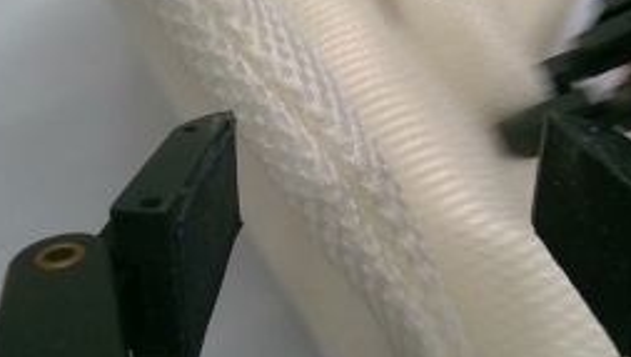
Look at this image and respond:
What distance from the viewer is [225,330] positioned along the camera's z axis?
0.217m

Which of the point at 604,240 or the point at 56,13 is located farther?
the point at 56,13

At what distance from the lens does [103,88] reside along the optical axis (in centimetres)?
24.1

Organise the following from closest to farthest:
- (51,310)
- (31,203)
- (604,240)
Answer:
(51,310) < (604,240) < (31,203)

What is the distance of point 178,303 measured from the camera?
77mm

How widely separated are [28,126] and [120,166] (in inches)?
1.60

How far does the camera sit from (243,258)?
9.08 inches

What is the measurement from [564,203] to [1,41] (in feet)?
0.786

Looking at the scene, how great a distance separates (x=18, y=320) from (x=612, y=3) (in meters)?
0.262

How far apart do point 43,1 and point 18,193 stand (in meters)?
0.096

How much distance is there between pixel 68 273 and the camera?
6.9 cm

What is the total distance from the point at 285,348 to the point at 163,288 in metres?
0.154

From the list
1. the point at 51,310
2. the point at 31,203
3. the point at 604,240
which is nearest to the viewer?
the point at 51,310

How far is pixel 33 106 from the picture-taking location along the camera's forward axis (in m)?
0.229

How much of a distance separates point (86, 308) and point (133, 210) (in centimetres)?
1.5

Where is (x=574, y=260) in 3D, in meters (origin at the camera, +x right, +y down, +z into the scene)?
(0.045, 0.014, 0.092)

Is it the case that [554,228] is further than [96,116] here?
No

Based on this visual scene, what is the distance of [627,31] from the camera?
0.221 metres

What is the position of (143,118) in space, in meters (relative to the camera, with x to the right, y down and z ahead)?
(-0.077, -0.027, 0.242)

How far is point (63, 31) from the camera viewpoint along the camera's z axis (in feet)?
0.810

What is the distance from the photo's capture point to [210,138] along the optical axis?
0.095 metres

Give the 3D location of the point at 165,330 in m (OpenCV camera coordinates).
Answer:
(-0.021, 0.022, 0.079)

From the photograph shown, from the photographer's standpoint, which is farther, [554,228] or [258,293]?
[258,293]
